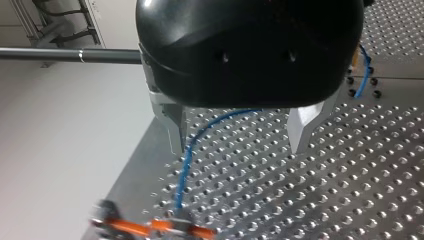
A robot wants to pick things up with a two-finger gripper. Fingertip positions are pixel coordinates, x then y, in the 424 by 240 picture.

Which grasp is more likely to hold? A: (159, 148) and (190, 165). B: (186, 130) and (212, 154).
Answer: B

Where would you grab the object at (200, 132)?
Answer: [[199, 128], [215, 135]]

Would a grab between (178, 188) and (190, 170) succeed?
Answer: No

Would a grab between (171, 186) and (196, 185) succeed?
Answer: Yes

